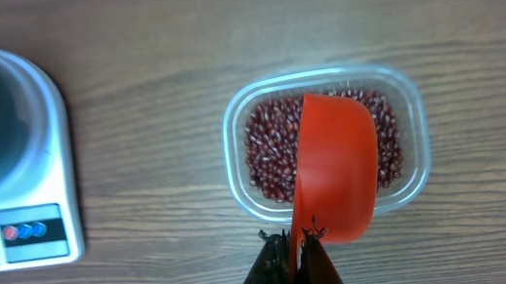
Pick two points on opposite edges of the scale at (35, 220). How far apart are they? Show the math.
Physical size ≈ 19.9 cm
Edge pixels: (37, 67), (37, 266)
Apparent size = 266 − 67 = 199 px
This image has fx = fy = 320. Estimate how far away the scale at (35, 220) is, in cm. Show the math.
Depth = focal length × physical size ÷ apparent size = 320 × 19.9 ÷ 199 = 32.0 cm
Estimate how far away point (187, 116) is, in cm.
32.3
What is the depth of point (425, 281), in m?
0.308
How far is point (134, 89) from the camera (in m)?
0.327
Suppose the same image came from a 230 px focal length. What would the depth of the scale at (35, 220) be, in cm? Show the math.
Depth = focal length × physical size ÷ apparent size = 230 × 19.9 ÷ 199 = 23.0 cm
